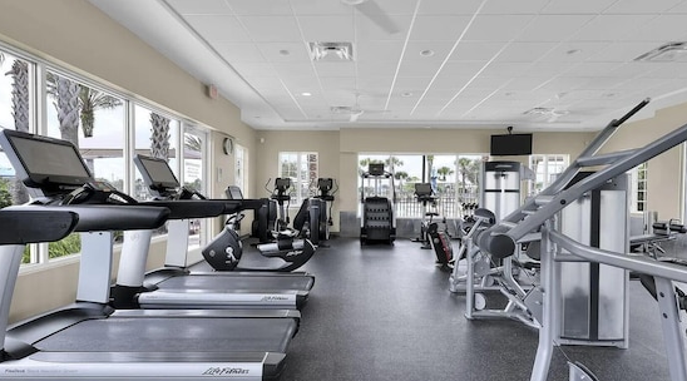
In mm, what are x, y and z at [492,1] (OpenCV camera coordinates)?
(1286, -1626, 3035)

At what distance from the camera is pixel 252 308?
3.02 m

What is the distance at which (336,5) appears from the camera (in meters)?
3.15

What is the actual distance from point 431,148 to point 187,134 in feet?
18.5

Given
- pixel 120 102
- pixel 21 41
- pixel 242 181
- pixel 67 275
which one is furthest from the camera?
pixel 242 181

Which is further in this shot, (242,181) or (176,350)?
(242,181)

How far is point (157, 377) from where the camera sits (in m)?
1.77

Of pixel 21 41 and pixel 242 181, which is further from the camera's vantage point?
pixel 242 181

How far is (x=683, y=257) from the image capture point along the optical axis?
610cm

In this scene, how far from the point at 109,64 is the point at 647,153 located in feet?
14.3

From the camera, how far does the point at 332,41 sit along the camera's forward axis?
3922mm

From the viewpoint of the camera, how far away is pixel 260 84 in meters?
5.55

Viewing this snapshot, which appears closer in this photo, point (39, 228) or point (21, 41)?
point (39, 228)

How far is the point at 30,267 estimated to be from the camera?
2908 millimetres

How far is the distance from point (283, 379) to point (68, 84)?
357 centimetres

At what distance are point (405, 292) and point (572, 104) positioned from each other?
5.12 m

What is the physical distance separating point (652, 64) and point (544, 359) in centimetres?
468

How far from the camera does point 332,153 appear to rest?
940 cm

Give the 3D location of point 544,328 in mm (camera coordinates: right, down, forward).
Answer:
(1056, 727, 1784)

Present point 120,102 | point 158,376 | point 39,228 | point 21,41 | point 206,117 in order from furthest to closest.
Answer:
1. point 206,117
2. point 120,102
3. point 21,41
4. point 158,376
5. point 39,228

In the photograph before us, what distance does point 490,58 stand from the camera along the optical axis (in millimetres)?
4316

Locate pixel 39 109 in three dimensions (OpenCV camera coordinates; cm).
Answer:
(-262, -69, 308)

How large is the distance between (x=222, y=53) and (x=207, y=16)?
0.94 metres
